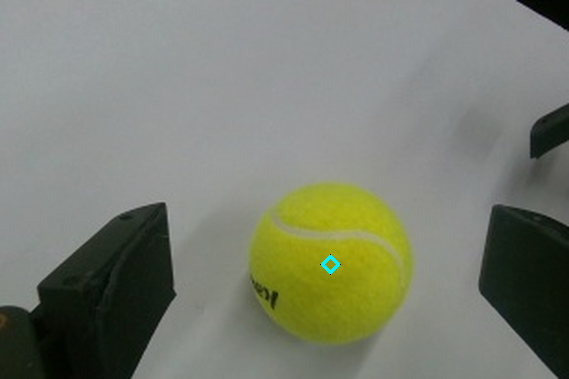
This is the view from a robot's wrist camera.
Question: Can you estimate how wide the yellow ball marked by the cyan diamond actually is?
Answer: 0.062 m.

